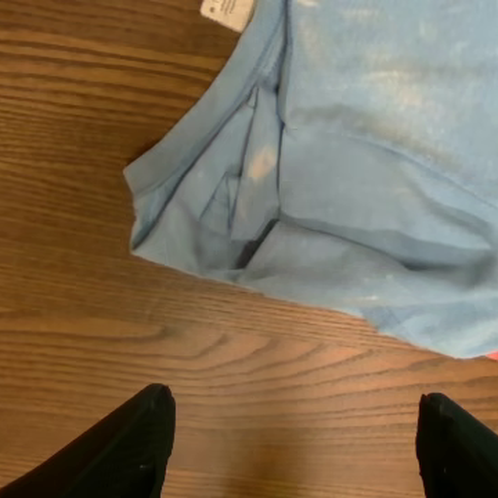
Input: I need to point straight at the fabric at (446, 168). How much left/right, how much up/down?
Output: 0.082 meters right, 0.003 meters up
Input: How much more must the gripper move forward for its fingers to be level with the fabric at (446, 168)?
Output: 0.174 meters
